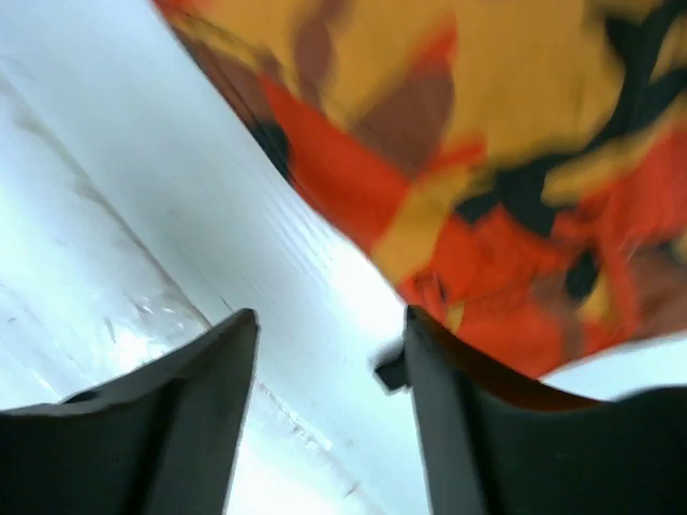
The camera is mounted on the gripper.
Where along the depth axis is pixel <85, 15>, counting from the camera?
18.9 centimeters
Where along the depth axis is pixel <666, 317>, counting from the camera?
19.5 centimeters
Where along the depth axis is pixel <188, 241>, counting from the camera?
22.3 centimeters
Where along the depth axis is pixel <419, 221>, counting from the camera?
19.7 centimeters
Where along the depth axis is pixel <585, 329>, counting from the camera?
20.5 centimeters
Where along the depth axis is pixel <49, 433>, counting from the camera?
4.6 centimeters
